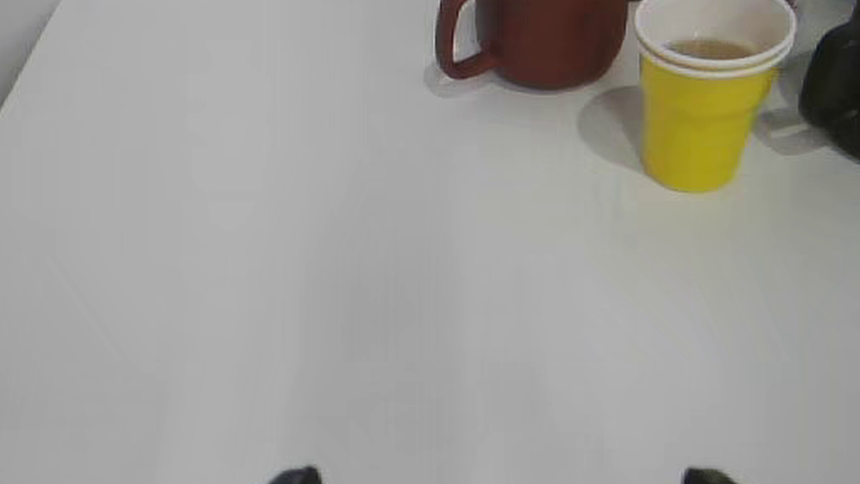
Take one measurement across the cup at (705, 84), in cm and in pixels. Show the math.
Actual size ≈ 5.7 cm
Endpoints: (644, 88), (772, 80)
Apparent size = sqrt((772 - 644)^2 + (88 - 80)^2) = 128 px
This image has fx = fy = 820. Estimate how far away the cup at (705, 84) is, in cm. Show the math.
Depth = focal length * actual size / apparent size = 820 * 5.7 / 128 = 36.5 cm
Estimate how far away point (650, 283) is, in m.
0.380
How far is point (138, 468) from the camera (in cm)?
32.9
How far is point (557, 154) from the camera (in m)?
0.446
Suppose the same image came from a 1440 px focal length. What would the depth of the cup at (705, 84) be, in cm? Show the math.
Depth = focal length * actual size / apparent size = 1440 * 5.7 / 128 = 64.1 cm
